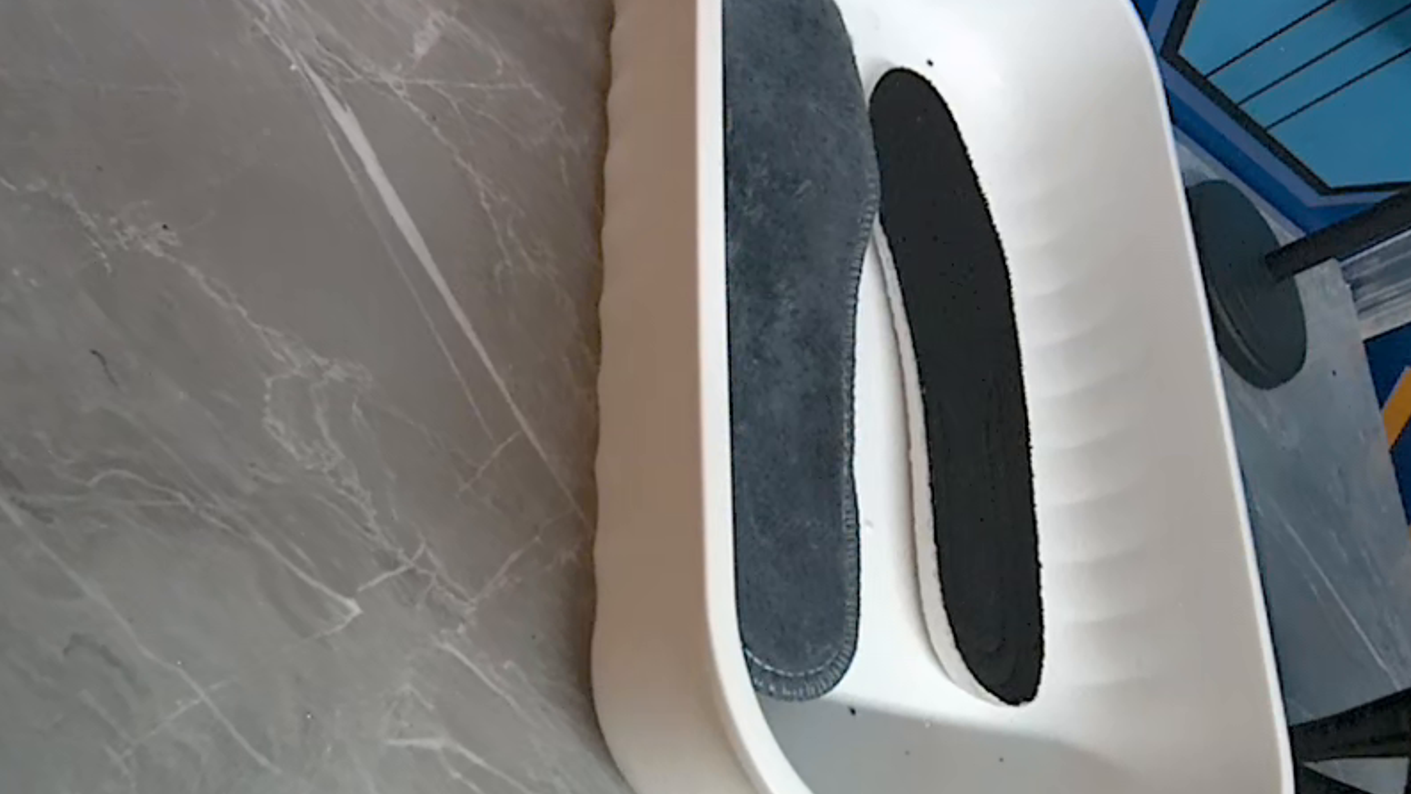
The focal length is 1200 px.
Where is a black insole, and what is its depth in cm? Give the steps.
Location: (929, 186)
Edges: (919, 73), (1015, 703)
Apparent size = √((1015 − 919)² + (703 − 73)²) = 637 px
Real size ≈ 23.3 cm
Distance = focal length × real size / apparent size = 1200 × 23.3 / 637 = 43.9 cm
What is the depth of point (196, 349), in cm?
26.0
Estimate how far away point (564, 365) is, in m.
0.33
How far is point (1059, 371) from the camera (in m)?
0.47
